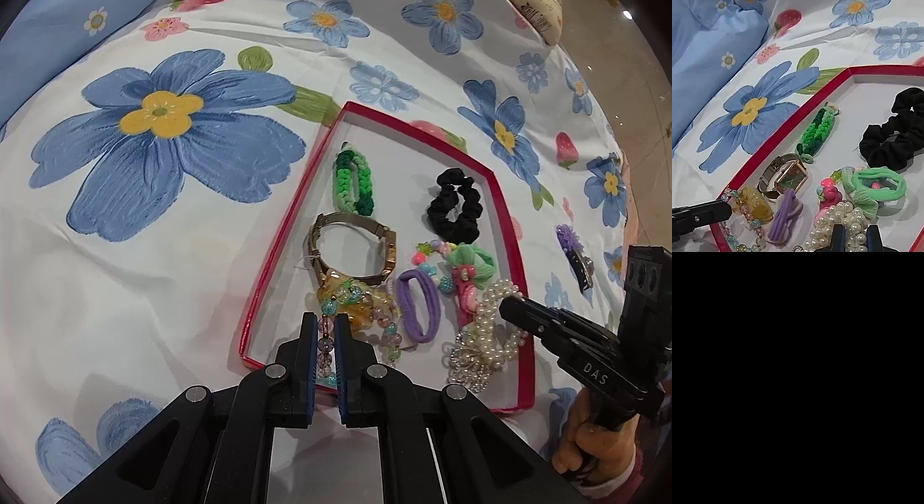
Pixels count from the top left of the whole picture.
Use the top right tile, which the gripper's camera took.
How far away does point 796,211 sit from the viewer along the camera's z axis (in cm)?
18.3

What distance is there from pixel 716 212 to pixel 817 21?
1.583 ft

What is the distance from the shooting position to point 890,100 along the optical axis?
9.43 inches

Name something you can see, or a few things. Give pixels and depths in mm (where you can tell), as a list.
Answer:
- glass-bead bracelet (751, 248)
- black scrunchie (898, 131): 180 mm
- green hair tie (877, 184)

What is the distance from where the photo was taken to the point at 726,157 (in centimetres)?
32.9

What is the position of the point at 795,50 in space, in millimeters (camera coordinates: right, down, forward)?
(-14, -183, 499)

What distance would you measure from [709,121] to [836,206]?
43.8cm

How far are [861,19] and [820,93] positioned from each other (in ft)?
0.747

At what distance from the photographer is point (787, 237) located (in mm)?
169

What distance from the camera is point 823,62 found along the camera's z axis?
39.3 centimetres

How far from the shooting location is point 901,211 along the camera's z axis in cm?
13.0

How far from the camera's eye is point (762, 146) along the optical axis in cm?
26.6

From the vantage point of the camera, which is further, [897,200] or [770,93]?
[770,93]

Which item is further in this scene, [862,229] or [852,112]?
[852,112]

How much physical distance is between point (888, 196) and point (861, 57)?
0.945 ft

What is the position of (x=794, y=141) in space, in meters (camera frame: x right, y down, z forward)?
(-0.004, 0.019, 0.269)

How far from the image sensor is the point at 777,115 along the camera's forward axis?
1.097 feet

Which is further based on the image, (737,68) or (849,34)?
(737,68)
